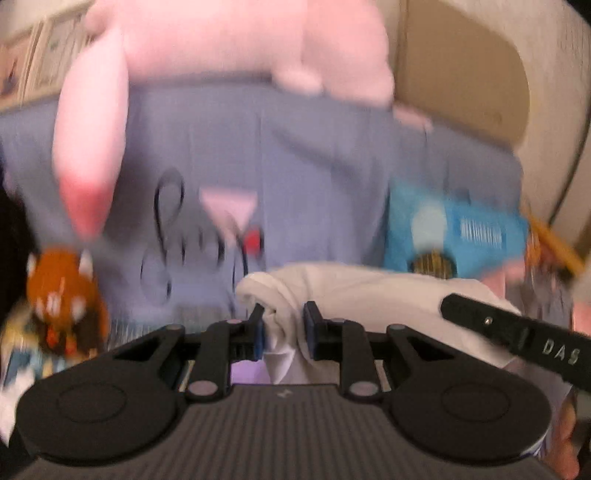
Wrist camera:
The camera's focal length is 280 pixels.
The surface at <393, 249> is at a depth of 49.4 cm.
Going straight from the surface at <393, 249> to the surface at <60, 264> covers 60.1 cm.
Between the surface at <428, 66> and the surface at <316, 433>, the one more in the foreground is the surface at <316, 433>.
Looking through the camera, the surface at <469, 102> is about 40.8 cm away.
